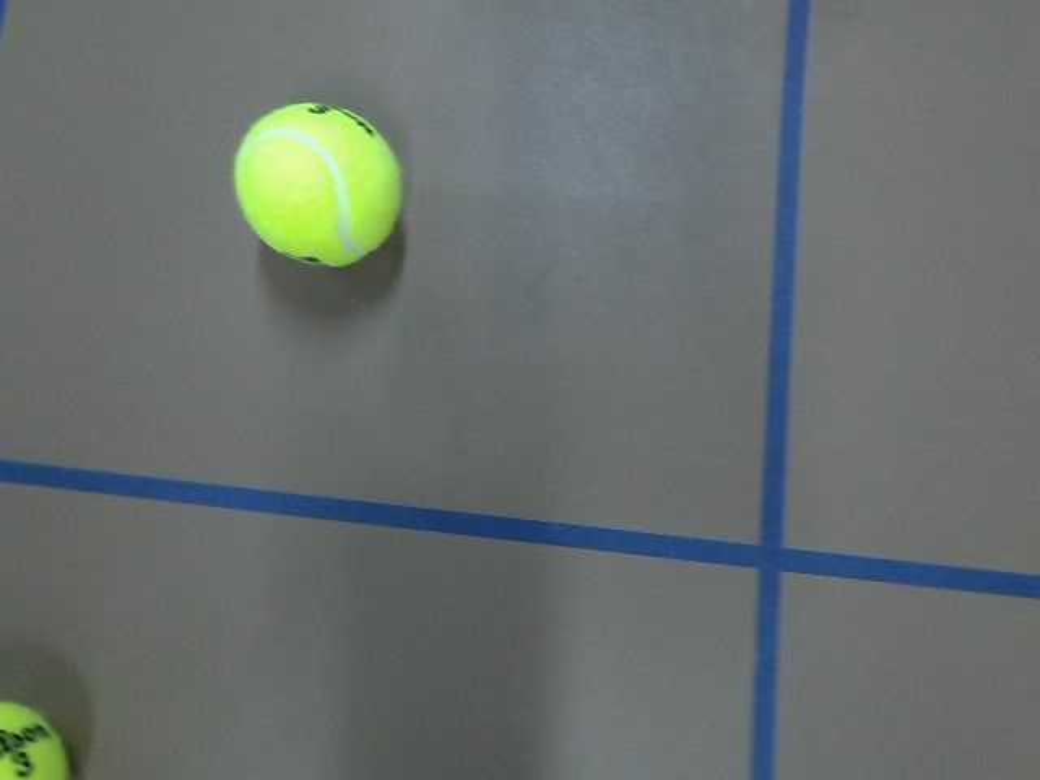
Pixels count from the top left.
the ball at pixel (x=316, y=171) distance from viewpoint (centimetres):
29.8
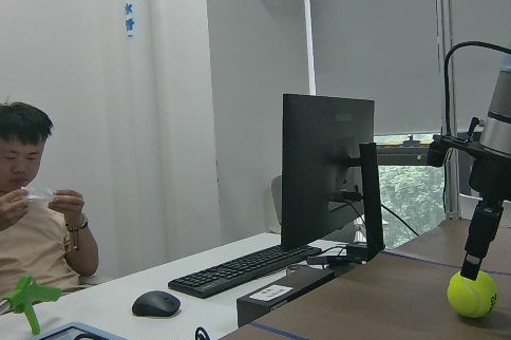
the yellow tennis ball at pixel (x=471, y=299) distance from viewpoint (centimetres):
67.3
